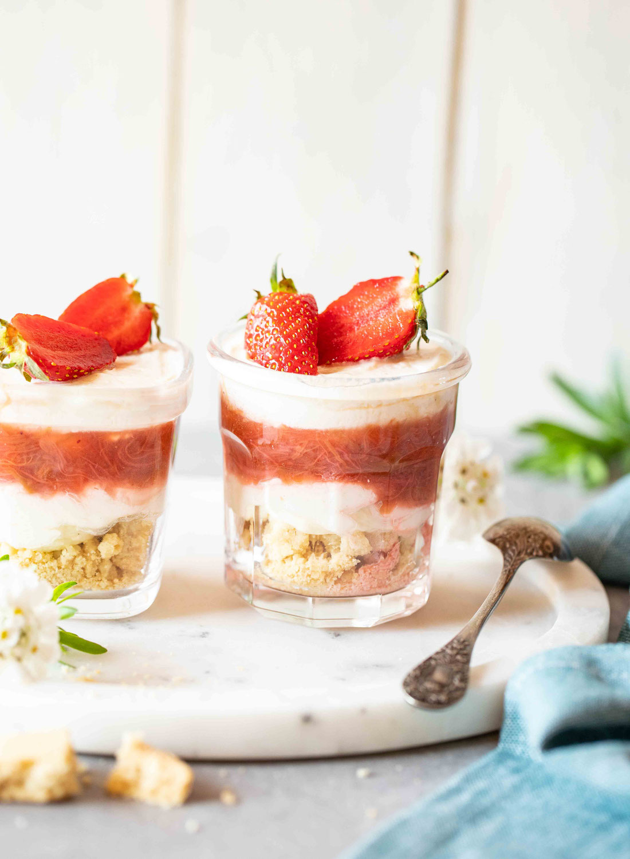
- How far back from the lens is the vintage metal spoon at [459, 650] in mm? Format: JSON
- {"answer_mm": 434}
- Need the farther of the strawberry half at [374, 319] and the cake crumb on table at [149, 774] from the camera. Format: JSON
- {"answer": "strawberry half"}
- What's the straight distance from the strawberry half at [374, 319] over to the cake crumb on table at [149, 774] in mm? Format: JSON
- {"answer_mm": 167}
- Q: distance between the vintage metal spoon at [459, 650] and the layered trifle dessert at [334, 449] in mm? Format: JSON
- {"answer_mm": 74}
